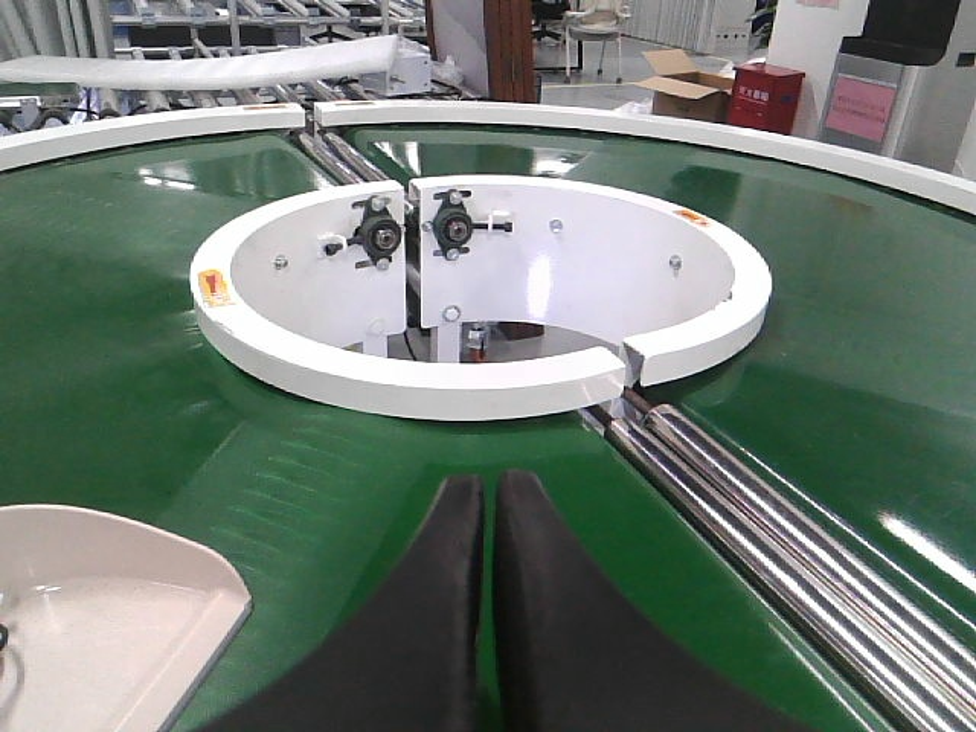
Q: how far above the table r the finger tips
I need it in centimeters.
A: 27.9 cm
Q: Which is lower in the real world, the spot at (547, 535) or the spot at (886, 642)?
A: the spot at (886, 642)
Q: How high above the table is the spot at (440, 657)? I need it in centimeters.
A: 29.8 cm
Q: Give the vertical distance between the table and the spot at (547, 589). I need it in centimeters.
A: 29.4 cm
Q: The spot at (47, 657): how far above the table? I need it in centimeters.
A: 0.0 cm
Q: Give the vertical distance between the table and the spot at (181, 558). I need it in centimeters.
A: 2.5 cm
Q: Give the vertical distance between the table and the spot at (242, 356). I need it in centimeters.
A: 2.2 cm
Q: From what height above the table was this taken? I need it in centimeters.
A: 36.3 cm
